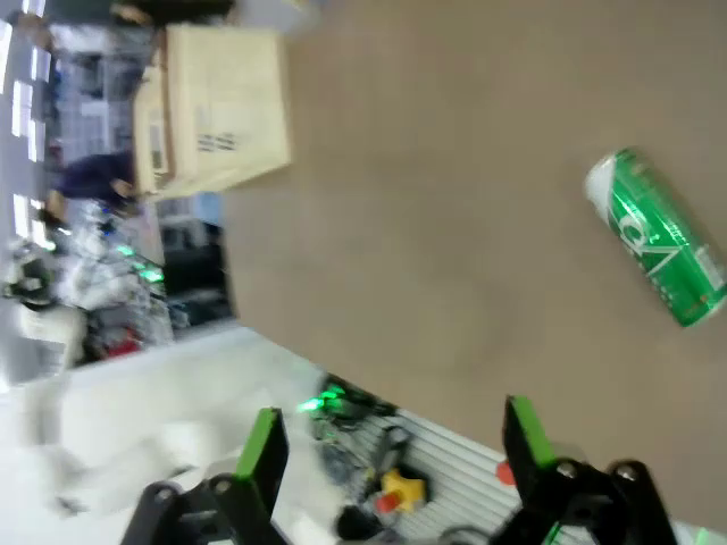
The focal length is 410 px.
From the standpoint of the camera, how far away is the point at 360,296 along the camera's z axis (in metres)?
0.594

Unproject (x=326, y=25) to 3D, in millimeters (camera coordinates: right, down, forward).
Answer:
(-55, -386, 530)

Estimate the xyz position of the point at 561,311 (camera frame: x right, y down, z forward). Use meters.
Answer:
(0.184, 0.026, 0.350)

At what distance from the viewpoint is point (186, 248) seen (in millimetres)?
3377

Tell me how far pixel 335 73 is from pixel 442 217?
0.912 ft

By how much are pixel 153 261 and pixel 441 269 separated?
2667 millimetres

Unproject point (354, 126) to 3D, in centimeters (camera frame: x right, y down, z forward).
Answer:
(-1.2, -21.2, 52.9)

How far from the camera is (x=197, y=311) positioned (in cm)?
342.2

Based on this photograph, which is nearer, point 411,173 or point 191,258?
point 411,173

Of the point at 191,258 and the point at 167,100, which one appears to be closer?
the point at 167,100

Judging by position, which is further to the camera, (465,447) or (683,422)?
(465,447)

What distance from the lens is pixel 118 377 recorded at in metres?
1.520

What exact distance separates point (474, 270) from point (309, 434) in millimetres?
637

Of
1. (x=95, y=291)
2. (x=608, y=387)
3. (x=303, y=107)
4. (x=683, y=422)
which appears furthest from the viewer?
(x=95, y=291)

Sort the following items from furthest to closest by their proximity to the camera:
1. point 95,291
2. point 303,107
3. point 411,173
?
point 95,291 > point 303,107 > point 411,173

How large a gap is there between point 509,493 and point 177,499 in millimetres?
652

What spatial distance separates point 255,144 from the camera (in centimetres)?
62.8

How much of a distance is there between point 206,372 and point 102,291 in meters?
1.388

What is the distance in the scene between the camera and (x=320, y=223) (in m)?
0.638

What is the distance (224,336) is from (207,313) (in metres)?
1.699

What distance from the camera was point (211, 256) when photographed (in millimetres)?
3177

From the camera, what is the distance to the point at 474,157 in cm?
39.2

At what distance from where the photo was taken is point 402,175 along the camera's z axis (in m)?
0.477
